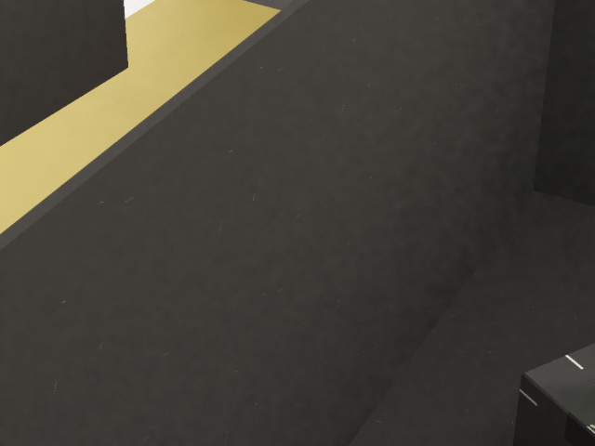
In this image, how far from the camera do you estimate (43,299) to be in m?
0.34

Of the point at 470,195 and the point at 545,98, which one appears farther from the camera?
the point at 545,98

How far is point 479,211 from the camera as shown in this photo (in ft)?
2.19

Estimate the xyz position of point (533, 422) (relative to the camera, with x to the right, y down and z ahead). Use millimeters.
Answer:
(90, 76, 537)

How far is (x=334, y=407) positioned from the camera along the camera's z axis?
1.818 ft

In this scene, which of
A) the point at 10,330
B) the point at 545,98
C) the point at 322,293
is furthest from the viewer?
the point at 545,98

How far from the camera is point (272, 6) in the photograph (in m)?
0.98

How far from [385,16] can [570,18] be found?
0.732 feet

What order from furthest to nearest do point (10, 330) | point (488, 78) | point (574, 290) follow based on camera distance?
point (574, 290) → point (488, 78) → point (10, 330)

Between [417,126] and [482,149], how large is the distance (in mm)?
97

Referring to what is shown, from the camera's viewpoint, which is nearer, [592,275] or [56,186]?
[592,275]

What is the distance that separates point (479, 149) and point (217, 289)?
0.24 metres

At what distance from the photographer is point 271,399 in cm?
49.2

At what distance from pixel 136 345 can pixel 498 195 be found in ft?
1.10

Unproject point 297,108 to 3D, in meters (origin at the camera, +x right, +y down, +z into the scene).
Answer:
(0.000, -0.036, 0.446)

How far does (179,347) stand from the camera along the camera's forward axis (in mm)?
416

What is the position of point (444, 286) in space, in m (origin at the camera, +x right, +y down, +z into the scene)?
(0.068, 0.029, 0.648)

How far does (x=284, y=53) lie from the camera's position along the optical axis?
16.82 inches

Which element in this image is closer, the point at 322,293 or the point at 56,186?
the point at 322,293

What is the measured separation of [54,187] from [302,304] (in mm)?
297

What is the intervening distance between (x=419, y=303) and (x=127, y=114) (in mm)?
273

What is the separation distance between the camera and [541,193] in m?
0.75

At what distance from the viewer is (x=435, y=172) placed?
1.938ft
